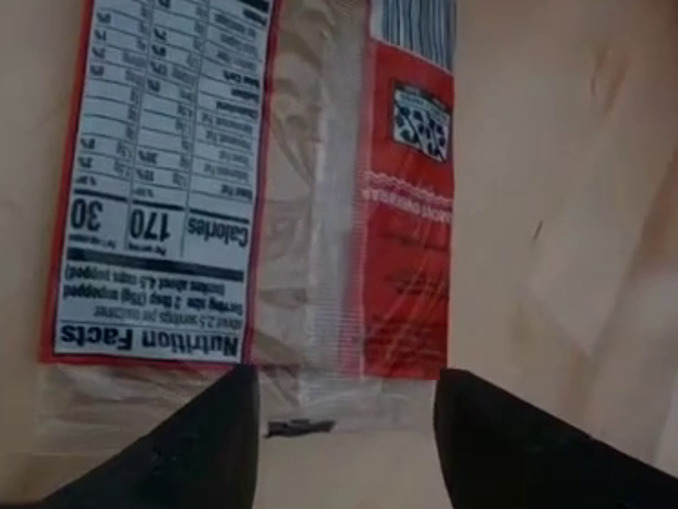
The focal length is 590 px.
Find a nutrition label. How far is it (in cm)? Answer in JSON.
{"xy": [162, 182], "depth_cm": 12.4}
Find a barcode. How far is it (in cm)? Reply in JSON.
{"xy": [413, 0], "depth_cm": 15.5}
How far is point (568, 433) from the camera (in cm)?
7.8
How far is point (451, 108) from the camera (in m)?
0.162
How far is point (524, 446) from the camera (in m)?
0.073
